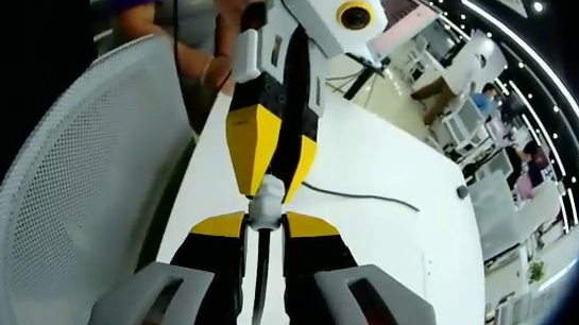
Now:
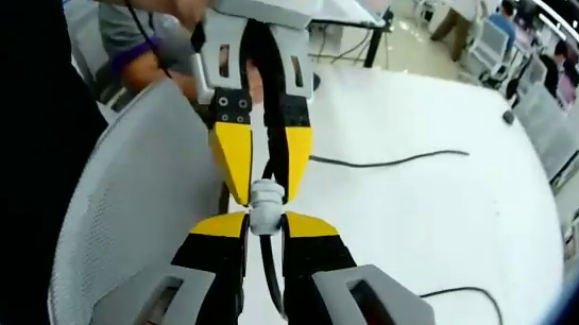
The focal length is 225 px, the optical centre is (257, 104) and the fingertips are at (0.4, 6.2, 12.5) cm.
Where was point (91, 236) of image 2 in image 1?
[38, 175]
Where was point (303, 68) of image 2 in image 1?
[321, 90]
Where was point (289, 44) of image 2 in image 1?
[317, 65]
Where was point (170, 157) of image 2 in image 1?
[140, 117]
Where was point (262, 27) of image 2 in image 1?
[304, 38]
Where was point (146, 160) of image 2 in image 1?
[116, 112]
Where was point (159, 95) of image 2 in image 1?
[149, 50]
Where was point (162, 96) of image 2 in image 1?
[151, 52]
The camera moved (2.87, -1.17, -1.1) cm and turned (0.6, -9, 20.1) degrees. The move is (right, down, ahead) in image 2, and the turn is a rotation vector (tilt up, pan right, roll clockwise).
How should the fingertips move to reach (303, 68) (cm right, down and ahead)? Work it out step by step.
Match in image 1: (321, 90)
Lens distortion: small
Without the rotation = (321, 90) rotated by (-0.6, 9, -20.1) degrees = (351, 63)
Shift in x = 351 - 303 = 48 px
Pixels from centre = 351 - 257 = 94 px
Depth = (focal length × move right - pixels from centre × move ahead) / shift = (225 × 2.87 - 94 × (-1.1)) / 48 = (645.75 - (-103.4)) / 48 = 749.15 / 48 = 15.6 cm
Right of the camera ≈ 3.3 cm
Down from the camera ≈ -2.6 cm
Offset = (right, down, depth) - fingertips = (3.3, -2.6, 15.6) - (0.4, 6.2, 12.5) = (2.9, -8.8, 3.1) cm
Between the fingers? no
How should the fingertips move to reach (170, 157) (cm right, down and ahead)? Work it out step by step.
Match in image 1: (140, 117)
Lens distortion: too large to triangulate
Depth ≈ 28.6 cm
Right of the camera ≈ -11.9 cm
Down from the camera ≈ 7.3 cm
Offset = (right, down, depth) - fingertips = (-11.9, 7.3, 28.6) - (0.4, 6.2, 12.5) = (-12.3, 1.1, 16.1) cm
Between the fingers? no
